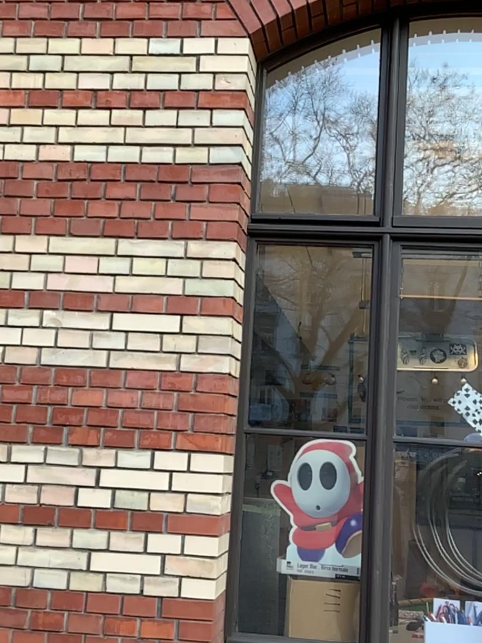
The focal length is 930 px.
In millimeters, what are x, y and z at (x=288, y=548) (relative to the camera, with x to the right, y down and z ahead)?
(184, 872, 3591)

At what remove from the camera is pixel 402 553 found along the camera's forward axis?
3.42m

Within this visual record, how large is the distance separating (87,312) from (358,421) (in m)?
1.09

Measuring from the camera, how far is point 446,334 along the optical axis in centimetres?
350

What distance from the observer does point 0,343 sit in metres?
3.44

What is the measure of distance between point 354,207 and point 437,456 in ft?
3.27

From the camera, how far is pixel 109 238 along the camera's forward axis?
3.43 m

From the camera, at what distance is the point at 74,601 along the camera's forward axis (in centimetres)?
327

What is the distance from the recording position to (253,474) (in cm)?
361

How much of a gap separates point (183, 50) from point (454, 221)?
1215 millimetres

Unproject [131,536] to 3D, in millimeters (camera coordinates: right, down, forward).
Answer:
(-382, 747, 3275)

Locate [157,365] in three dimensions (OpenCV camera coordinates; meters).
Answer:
(-0.30, 0.16, 3.34)

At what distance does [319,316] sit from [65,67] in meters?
1.36

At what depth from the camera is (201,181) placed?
134 inches

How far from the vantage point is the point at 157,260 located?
339cm

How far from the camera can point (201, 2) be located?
351 centimetres
